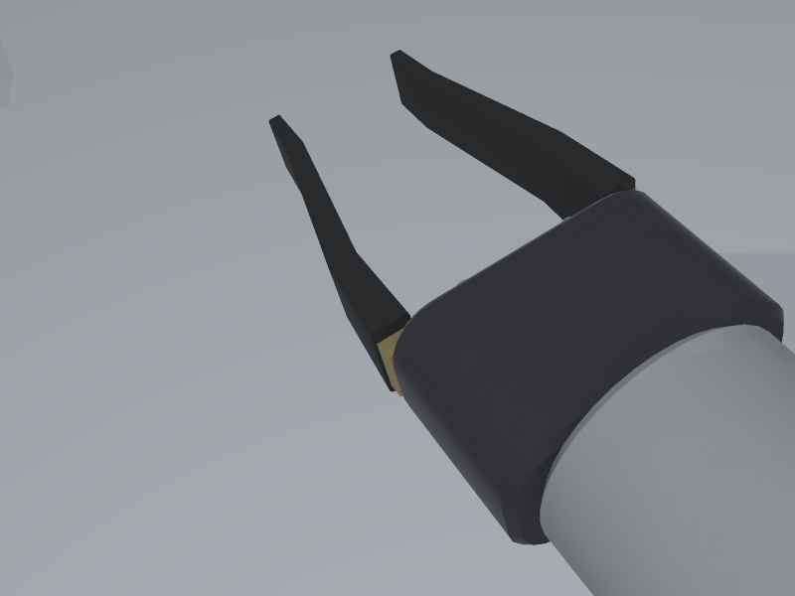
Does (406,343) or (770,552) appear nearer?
(770,552)

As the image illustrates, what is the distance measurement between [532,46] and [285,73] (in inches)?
6.60

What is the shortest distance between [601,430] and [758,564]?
1.68 inches

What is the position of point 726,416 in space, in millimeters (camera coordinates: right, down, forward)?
(68, 25, 212)

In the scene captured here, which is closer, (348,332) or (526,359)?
(526,359)

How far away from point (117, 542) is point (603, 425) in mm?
341

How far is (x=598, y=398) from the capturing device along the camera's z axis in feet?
0.775

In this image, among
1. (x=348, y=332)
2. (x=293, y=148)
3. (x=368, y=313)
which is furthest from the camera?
(x=348, y=332)

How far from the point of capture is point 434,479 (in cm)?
51.8

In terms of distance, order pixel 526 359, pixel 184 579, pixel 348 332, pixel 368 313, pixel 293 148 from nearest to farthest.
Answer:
pixel 526 359 → pixel 368 313 → pixel 293 148 → pixel 184 579 → pixel 348 332

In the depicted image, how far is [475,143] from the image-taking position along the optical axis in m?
0.336

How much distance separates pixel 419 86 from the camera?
0.341m

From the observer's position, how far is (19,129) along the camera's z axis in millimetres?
649

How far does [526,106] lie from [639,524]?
484 millimetres

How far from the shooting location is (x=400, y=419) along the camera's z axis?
53.7cm

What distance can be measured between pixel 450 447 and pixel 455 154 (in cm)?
40.2

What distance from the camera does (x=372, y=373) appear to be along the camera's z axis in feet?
1.811

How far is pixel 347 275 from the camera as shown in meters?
0.289

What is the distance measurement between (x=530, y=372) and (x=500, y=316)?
1.9cm

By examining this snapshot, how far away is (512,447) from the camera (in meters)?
0.235

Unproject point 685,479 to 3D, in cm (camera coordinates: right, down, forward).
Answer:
(5.9, 3.7, 20.9)

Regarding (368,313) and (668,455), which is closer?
(668,455)

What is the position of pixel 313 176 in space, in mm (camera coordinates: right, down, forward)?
(-26, -38, 319)
